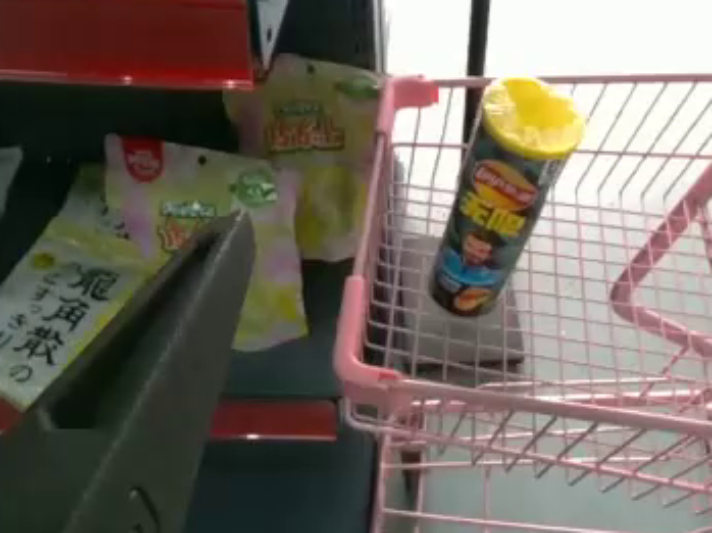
1. If the image were cropped to keep only x >= width / 2, would the yellow lid at [529, 113] be cut out?
[A] yes
[B] no
B
2. If this photo were rotated 360 degrees, which side would the yellow lid at [529, 113] be on, right or left?
[A] left
[B] right
B
